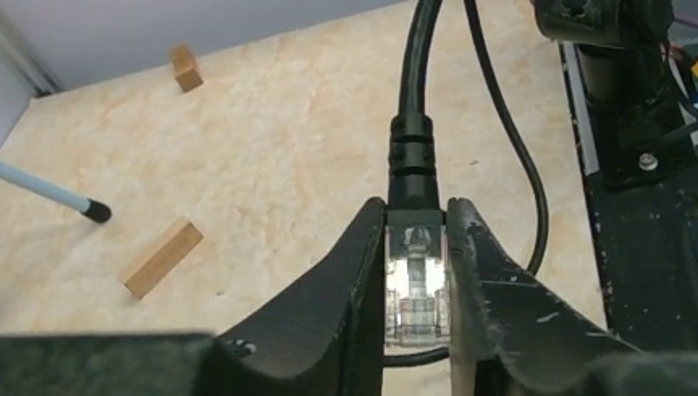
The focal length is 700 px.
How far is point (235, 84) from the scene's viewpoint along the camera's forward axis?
811 millimetres

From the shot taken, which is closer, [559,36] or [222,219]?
[559,36]

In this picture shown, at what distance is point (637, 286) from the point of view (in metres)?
0.45

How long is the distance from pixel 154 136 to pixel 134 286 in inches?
9.12

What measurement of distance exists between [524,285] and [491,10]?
669mm

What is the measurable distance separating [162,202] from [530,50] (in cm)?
39.0

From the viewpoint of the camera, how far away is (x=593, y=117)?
541 millimetres

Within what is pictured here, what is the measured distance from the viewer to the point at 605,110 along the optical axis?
0.53 m

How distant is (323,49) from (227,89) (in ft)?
0.40

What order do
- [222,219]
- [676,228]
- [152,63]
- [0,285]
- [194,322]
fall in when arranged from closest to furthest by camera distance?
1. [676,228]
2. [194,322]
3. [222,219]
4. [0,285]
5. [152,63]

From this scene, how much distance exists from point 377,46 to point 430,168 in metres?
0.64

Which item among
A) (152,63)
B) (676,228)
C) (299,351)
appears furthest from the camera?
(152,63)

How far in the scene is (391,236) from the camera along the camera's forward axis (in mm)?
129

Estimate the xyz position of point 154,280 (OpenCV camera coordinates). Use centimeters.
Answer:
(-16.7, 7.0, 63.4)

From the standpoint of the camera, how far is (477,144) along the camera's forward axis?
593 millimetres

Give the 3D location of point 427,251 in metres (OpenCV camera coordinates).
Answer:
(0.014, 0.010, 0.128)

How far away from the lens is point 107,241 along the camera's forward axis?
70.4 centimetres

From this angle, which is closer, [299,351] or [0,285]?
[299,351]

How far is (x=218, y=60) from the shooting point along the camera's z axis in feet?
2.85

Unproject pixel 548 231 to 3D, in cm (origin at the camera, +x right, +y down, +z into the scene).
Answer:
(14.7, 2.5, 50.6)

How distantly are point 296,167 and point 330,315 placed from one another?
23.02 inches

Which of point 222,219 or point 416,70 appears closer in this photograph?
point 416,70

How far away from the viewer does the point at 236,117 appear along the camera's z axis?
76.5 cm
